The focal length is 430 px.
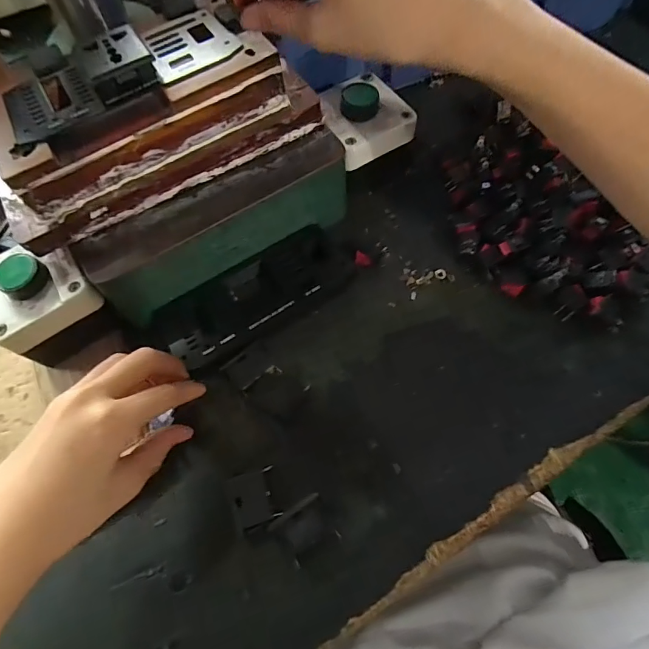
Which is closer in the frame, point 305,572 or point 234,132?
point 305,572

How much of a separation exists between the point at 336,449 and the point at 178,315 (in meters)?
0.151

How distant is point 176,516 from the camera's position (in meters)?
0.270

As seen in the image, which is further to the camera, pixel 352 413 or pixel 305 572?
pixel 352 413

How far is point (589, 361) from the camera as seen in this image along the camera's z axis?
0.962 feet

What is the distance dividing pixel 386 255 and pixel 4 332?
0.884 ft

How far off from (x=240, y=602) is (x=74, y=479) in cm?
11.9

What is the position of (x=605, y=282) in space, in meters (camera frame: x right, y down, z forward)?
(0.197, -0.030, 0.299)

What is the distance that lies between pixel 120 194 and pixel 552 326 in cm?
30.5

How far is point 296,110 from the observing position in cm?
29.4

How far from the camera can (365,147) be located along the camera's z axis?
32.0cm

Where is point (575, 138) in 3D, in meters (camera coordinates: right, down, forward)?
(0.132, -0.098, 0.225)

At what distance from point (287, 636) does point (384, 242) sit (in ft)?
0.888

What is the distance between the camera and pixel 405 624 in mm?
323

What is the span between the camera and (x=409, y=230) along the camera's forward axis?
13.85 inches

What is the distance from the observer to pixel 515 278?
0.313 metres

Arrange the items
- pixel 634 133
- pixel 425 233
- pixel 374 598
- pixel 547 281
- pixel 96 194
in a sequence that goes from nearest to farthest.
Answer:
pixel 634 133, pixel 374 598, pixel 96 194, pixel 547 281, pixel 425 233

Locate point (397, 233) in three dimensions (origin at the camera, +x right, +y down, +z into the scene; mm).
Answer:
(59, -74, 350)

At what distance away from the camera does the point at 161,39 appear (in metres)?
0.279

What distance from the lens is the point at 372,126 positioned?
0.321 meters

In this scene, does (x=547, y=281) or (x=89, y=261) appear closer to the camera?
(x=89, y=261)

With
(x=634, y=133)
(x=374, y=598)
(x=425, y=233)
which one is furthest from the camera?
(x=425, y=233)

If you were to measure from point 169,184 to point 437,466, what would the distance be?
25.3 centimetres
